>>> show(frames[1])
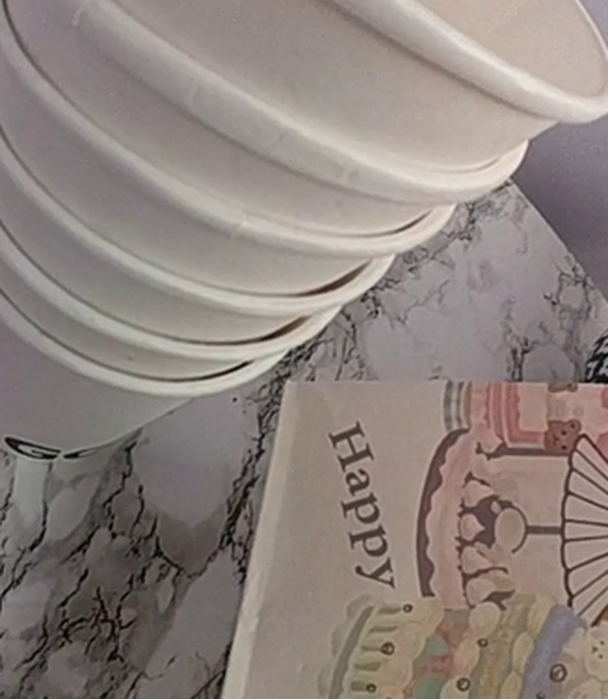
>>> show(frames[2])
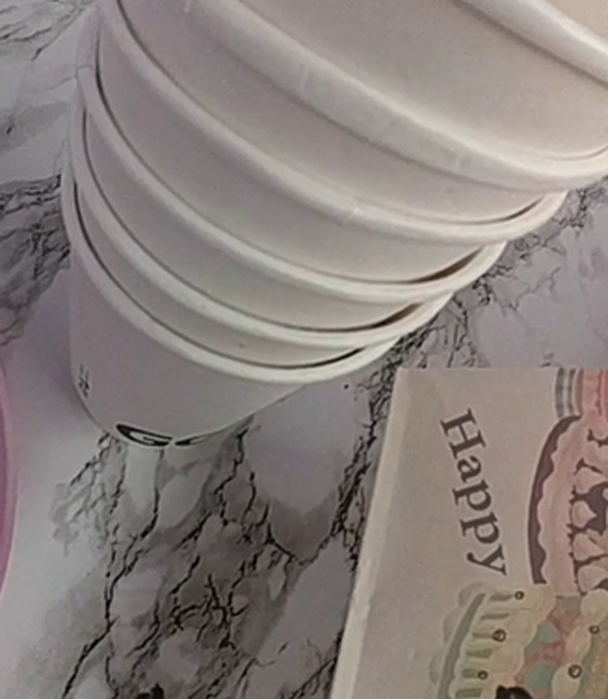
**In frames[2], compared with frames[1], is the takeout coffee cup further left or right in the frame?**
Right

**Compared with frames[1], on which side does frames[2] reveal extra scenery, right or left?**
Left

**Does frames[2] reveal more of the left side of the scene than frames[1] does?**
Yes

